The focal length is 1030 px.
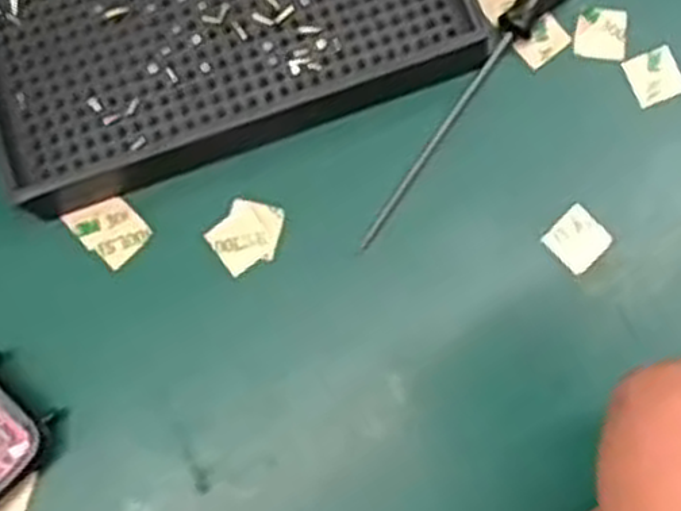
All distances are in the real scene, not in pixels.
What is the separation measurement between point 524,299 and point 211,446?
96 millimetres

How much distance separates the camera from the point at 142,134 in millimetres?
294

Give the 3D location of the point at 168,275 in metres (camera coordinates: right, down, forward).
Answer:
(-0.048, 0.005, 0.302)

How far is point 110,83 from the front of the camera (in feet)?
0.976

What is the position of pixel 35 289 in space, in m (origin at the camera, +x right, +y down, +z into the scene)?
(-0.085, 0.009, 0.308)

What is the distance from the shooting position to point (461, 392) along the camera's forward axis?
290 millimetres

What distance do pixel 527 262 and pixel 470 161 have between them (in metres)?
0.034

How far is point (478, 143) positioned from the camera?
0.965ft

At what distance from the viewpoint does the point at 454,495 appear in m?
0.286

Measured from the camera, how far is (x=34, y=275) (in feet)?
1.011

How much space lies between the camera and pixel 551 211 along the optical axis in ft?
0.955

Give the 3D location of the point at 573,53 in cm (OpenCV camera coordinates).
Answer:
(6.9, -6.0, 29.7)

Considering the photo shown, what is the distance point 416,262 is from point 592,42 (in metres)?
0.084

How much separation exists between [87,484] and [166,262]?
0.207 ft

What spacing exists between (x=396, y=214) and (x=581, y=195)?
0.054m

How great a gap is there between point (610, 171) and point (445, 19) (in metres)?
0.065

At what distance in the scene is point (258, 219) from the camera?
0.300 meters

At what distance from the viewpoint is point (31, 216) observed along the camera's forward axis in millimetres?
307
